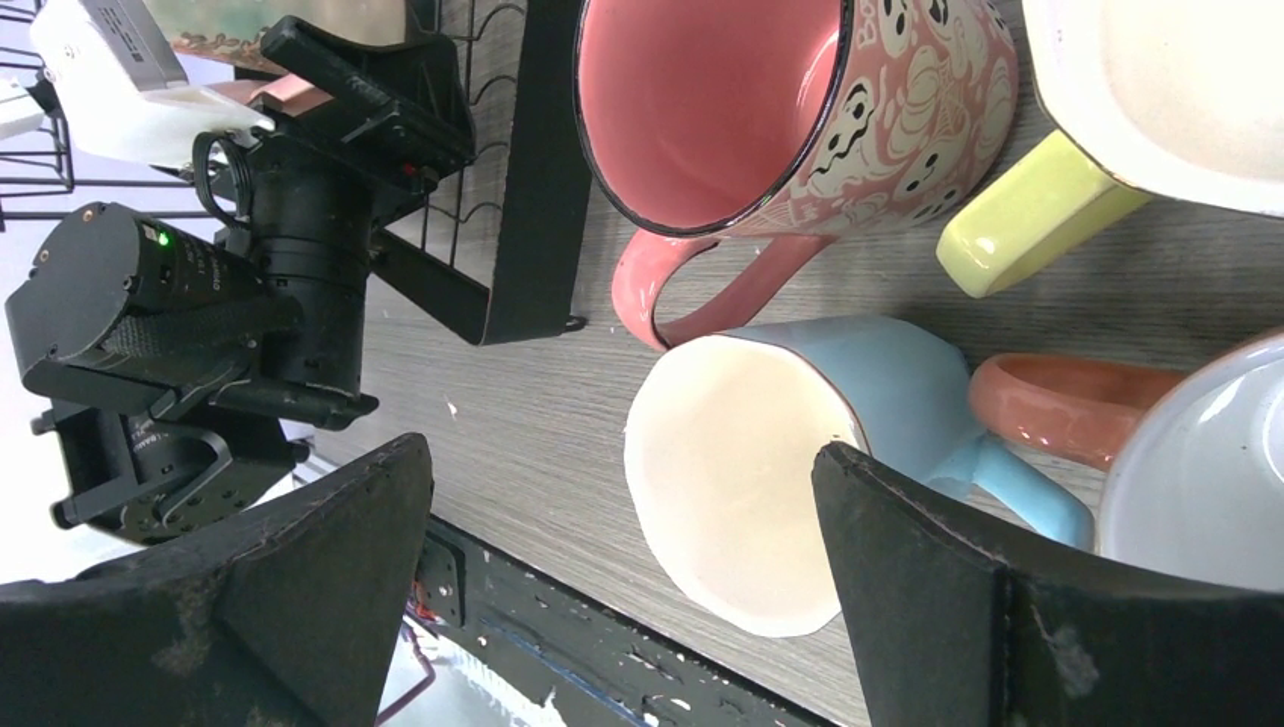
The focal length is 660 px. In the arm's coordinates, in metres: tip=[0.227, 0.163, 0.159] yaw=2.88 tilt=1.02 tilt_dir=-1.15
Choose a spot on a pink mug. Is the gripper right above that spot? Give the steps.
Pink mug: at (866, 143)
Spot straight below the gripper: (773, 410)
Gap right in the picture ≈ 0.030 m
Gap up in the picture ≈ 0.070 m
Picture right, in the arm's axes = (cos(yaw), sin(yaw)) = (cos(2.88), sin(2.88)) = (-0.966, 0.259)
Picture up, in the arm's axes = (-sin(yaw), cos(yaw)) = (-0.259, -0.966)
Move = gap right · picture right + gap up · picture up = 0.030 · (-0.966, 0.259) + 0.070 · (-0.259, -0.966) = (-0.047, -0.060) m
New position = tip + move = (0.227, 0.163) + (-0.047, -0.060) = (0.180, 0.103) m
Length of the move = √((-0.047)² + (-0.060)²) = 0.076 m
Lined up (within 0.02 m)? 0.076 ≥ 0.02, so no
